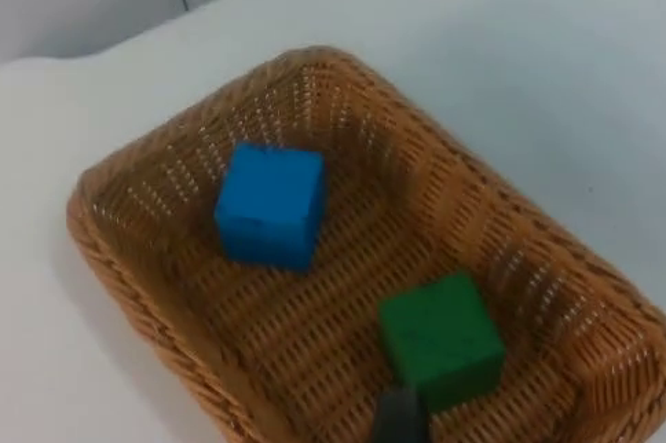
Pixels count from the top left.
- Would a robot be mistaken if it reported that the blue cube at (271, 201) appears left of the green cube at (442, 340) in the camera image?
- no
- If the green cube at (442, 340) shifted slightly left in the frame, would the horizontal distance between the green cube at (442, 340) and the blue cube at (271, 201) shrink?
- yes
